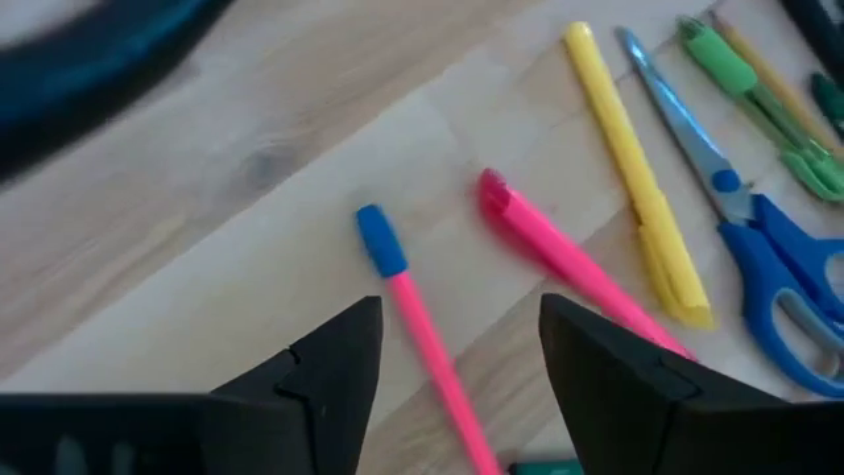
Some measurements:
From the fingertips, the distance to the pink pencil comes to 4 cm.
From the fingertips, the distance to the yellow marker at 633,173 comes to 11 cm.
From the fingertips, the distance to the pink marker at 567,265 comes to 7 cm.
